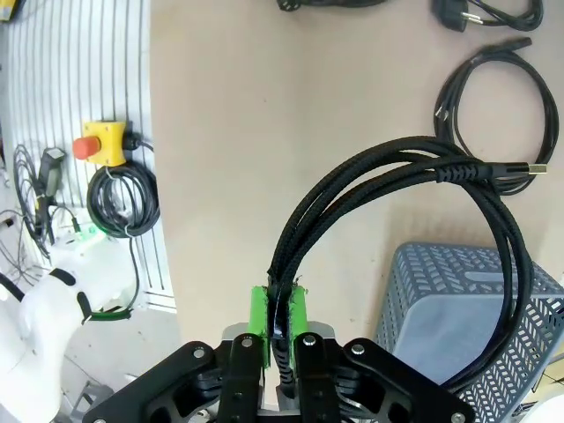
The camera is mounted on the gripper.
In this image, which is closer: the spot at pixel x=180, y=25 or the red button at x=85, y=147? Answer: spot at pixel x=180, y=25
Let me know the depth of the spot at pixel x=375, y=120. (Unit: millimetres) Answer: 321
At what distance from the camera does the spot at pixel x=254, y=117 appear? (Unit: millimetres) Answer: 340
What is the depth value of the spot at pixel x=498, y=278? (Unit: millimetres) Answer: 270
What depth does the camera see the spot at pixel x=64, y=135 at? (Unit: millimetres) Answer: 541
